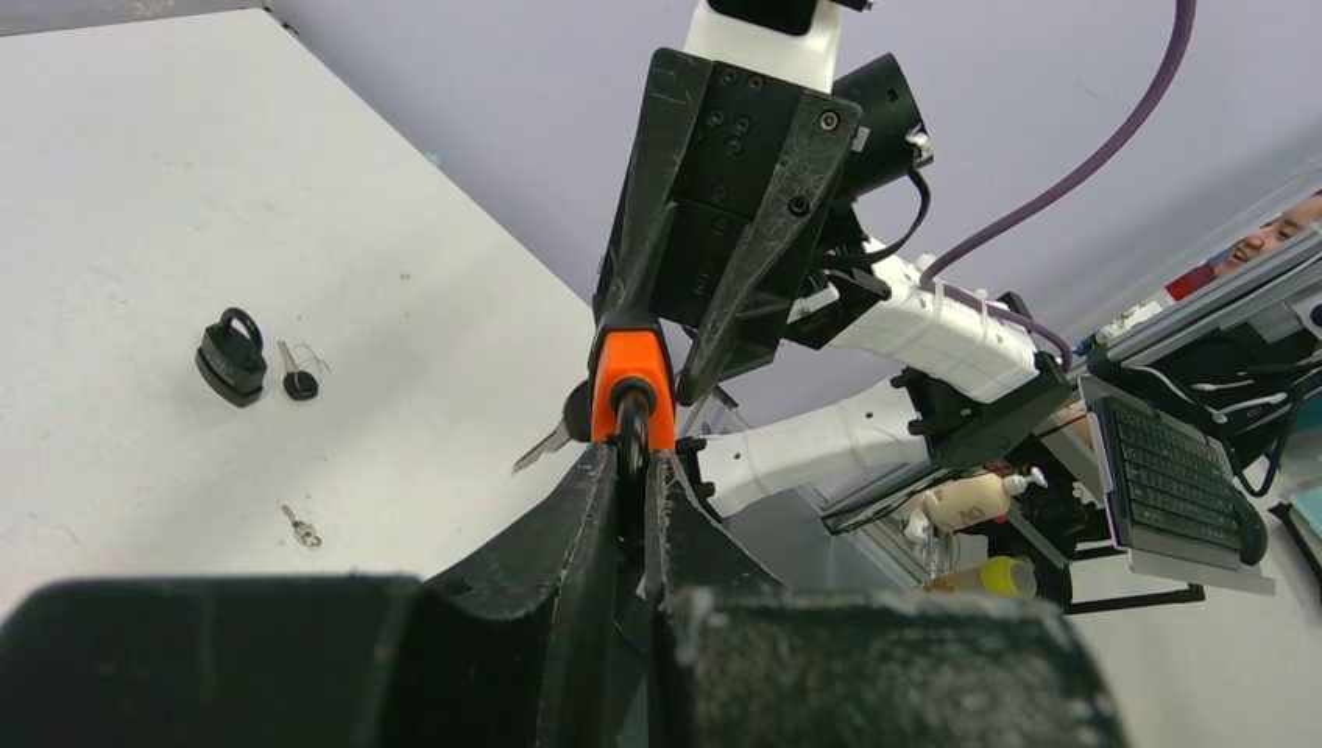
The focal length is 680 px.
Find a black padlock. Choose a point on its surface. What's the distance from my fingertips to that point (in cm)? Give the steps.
Where the fingertips would meet: pixel (633, 459), depth ≈ 14.9 cm
Black padlock: pixel (231, 365), depth ≈ 52.3 cm
Ahead = object depth − fingertip depth = 52.3 − 14.9 = 37.4 cm
Right of the fingertips ≈ -32.8 cm
Down from the fingertips ≈ -3.0 cm
Total distance = √(ahead² + right² + down²) = √(37.4² + (-32.8)² + (-3.0)²) = 49.8 cm
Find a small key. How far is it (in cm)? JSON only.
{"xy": [300, 382], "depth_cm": 58.8}
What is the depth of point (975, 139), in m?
0.715
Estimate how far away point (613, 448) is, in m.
0.138
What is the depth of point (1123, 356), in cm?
68.1
